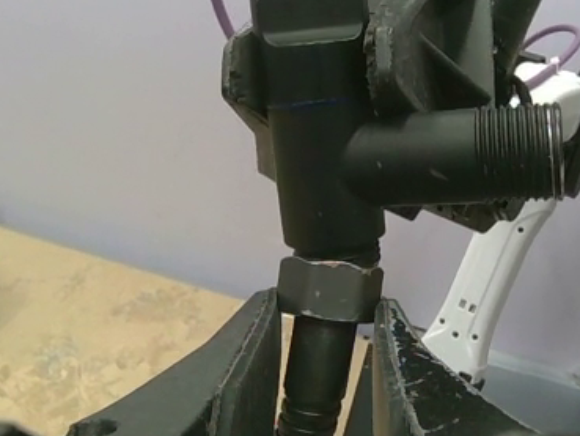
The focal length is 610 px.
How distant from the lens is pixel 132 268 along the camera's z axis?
0.941m

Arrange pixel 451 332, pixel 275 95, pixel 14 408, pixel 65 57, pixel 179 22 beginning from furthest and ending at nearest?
1. pixel 65 57
2. pixel 179 22
3. pixel 14 408
4. pixel 451 332
5. pixel 275 95

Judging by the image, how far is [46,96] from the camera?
95.7cm

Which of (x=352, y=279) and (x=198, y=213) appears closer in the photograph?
(x=352, y=279)

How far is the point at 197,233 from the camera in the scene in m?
0.964

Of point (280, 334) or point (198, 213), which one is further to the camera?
point (198, 213)

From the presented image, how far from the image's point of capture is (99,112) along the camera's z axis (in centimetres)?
93.9

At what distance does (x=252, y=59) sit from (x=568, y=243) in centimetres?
78.0

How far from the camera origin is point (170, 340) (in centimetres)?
80.0

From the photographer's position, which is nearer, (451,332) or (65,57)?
(451,332)

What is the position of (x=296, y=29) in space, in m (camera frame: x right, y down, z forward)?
(0.001, -0.039, 0.126)

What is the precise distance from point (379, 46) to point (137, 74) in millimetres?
833

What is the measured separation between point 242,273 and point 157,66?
329 mm

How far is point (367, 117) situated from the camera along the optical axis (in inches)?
5.03

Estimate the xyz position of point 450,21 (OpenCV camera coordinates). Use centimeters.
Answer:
(4.7, -5.8, 17.4)

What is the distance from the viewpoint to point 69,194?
1006 millimetres

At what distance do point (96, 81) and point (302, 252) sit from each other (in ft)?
2.822

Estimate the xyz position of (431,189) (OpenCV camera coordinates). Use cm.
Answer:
(2.9, -0.6, 12.3)

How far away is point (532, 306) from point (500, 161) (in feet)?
2.649

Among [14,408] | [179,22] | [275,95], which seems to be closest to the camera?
[275,95]

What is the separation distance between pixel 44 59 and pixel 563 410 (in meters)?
0.887

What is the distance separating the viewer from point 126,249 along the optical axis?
1011 mm

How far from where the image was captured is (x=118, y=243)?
101.2 cm
